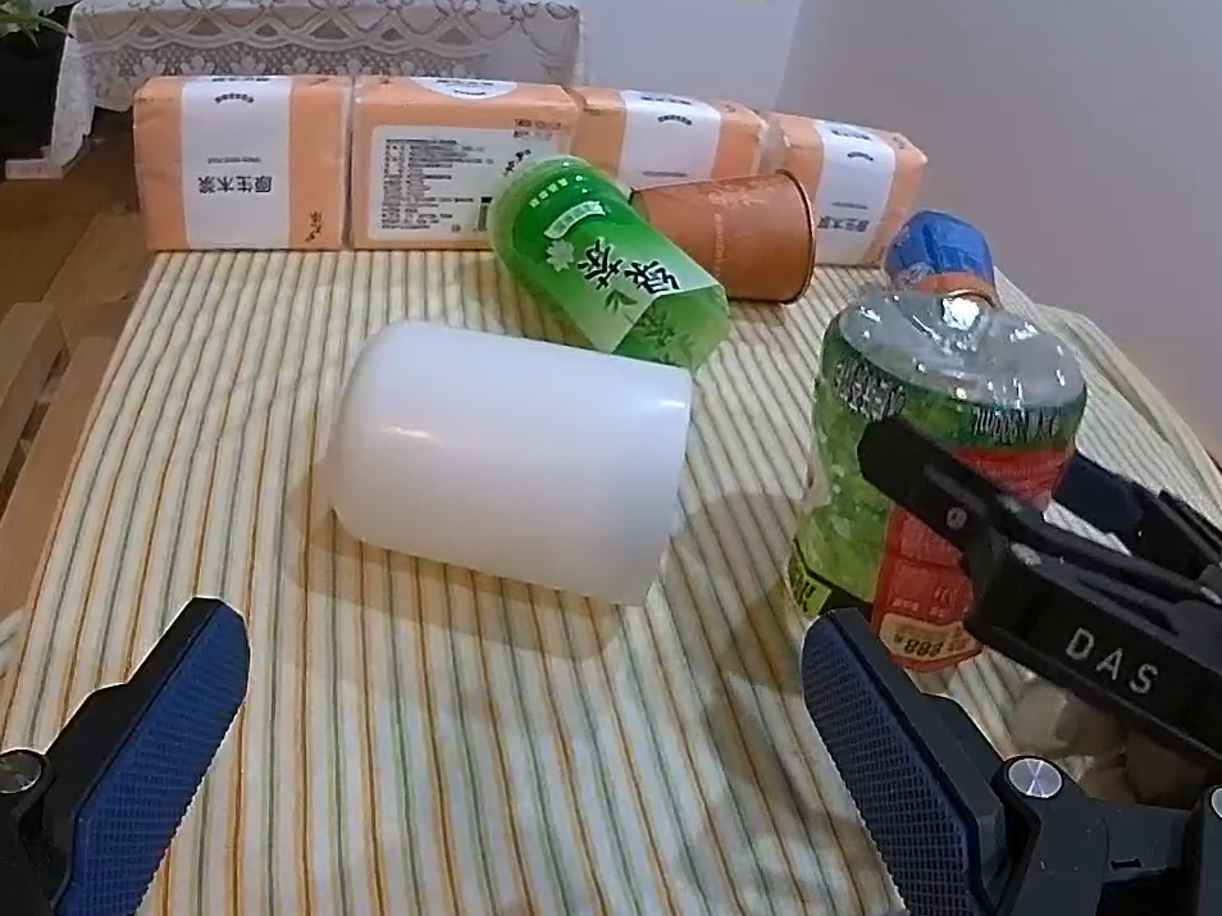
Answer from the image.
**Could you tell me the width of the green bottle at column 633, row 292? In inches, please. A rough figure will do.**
2

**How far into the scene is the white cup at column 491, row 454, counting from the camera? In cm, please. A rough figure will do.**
21

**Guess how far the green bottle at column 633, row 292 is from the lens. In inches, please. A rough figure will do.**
12

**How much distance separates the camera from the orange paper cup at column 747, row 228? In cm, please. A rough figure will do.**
37

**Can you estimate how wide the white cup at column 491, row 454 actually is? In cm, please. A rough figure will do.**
9

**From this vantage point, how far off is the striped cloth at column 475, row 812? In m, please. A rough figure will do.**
0.19

